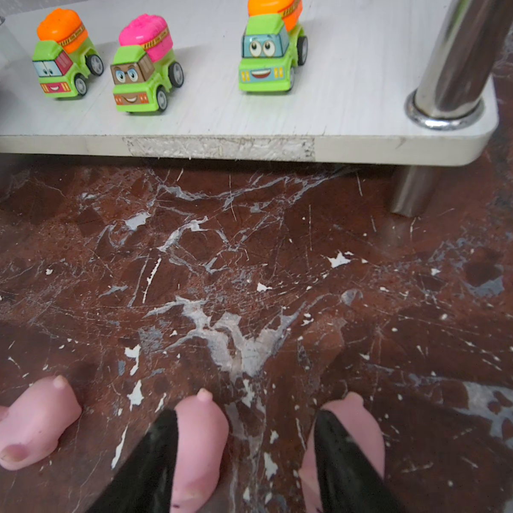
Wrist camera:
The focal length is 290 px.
gripper lateral delta to the trucks near (67, 56): 0.12 m to the left
tool-frame up/down offset to the trucks near (67, 56): 0.11 m up
range to the trucks near (67, 56): 0.20 m
